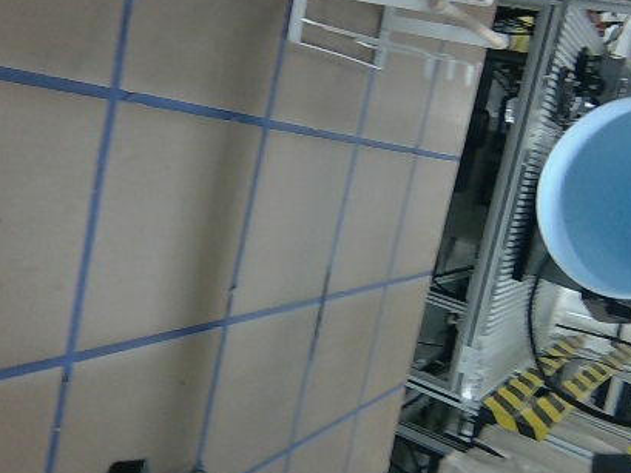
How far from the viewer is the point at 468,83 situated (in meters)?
1.349

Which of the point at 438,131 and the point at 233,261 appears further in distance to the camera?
the point at 438,131

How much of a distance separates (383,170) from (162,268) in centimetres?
50.1

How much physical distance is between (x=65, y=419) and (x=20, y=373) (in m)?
0.087

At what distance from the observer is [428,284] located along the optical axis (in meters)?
1.478

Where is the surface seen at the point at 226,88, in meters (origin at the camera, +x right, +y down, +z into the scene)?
(-0.092, -0.153, 0.732)

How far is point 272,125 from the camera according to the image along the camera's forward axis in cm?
82.6

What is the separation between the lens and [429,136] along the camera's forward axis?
49.37 inches

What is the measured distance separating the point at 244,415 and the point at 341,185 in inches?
13.56

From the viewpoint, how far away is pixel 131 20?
59.8cm

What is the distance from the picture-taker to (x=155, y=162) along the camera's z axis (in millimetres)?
674

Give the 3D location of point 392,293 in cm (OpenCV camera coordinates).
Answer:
(14.1, 10.4, 131.5)

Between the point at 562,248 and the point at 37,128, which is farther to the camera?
the point at 37,128

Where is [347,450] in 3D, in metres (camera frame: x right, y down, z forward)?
(0.060, 0.399, 1.344)

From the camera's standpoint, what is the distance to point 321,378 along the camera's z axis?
3.756 ft

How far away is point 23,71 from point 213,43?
0.218m

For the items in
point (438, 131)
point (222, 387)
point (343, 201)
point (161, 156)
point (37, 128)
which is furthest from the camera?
point (438, 131)

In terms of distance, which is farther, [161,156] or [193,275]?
[193,275]

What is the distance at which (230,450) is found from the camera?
95.6cm

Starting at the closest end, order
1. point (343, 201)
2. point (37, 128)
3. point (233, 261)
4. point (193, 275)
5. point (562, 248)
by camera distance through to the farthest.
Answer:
1. point (562, 248)
2. point (37, 128)
3. point (193, 275)
4. point (233, 261)
5. point (343, 201)

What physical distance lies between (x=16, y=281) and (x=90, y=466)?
242mm

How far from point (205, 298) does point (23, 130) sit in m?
0.324

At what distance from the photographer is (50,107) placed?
1.813 feet
